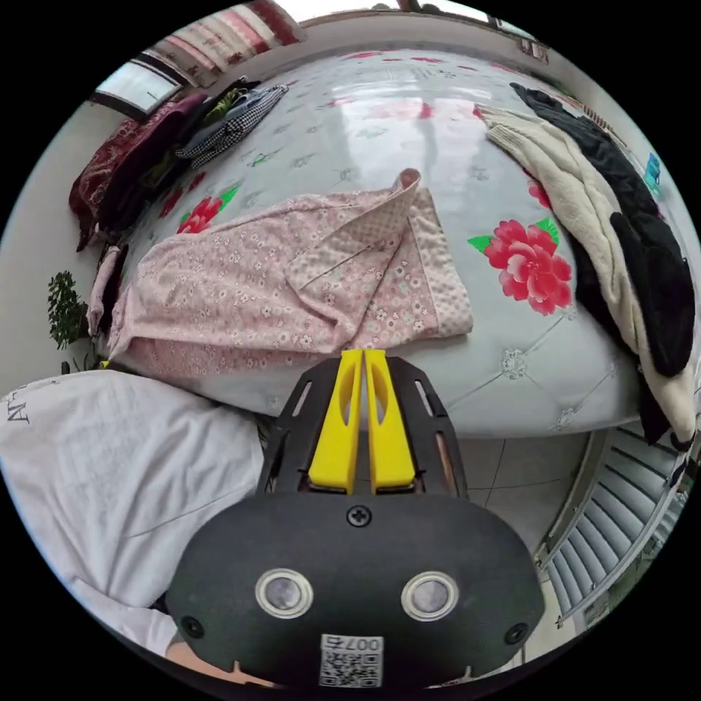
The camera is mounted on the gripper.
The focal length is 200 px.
**distance camera the surface at x=453, y=410**
7.4 inches.

**Determine whether the surface at x=520, y=480 is positioned farther from the camera than the surface at x=236, y=262.**
Yes.

**How far is it from the surface at x=246, y=207 over to the surface at x=525, y=344?**
17.7 inches.

